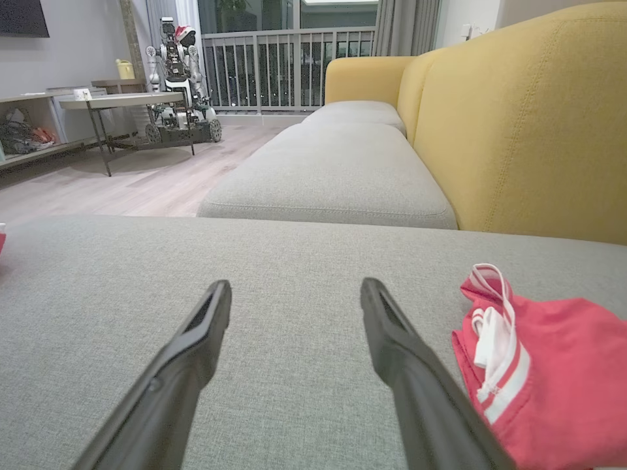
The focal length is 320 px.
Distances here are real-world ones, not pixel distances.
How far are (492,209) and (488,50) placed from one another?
0.37 meters

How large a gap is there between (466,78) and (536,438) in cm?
85.1

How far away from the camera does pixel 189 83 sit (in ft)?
9.46

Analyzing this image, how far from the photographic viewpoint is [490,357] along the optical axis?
215mm

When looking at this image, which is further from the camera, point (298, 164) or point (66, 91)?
point (66, 91)

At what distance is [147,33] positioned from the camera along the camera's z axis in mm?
3250

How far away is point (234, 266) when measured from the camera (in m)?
0.36

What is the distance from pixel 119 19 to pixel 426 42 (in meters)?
3.00

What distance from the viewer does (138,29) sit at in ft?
10.30

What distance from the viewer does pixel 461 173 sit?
2.453 ft

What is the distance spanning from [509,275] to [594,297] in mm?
78

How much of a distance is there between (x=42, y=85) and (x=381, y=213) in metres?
3.01

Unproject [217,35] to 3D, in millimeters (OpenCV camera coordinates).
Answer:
(-1120, -2329, 3857)

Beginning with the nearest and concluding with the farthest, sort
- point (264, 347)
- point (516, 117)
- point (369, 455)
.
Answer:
point (369, 455) < point (264, 347) < point (516, 117)

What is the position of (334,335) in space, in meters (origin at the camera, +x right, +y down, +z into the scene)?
(0.017, 0.085, 0.267)

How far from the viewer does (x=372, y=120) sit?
1789mm

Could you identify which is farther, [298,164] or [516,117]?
[298,164]

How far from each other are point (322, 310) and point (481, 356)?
130 millimetres

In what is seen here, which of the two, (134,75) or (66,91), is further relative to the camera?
(134,75)

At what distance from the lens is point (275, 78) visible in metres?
3.97

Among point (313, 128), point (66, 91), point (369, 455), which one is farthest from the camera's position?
point (66, 91)

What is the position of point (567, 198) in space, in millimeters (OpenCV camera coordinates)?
(429, -60, 573)

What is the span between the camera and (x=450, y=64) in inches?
40.74
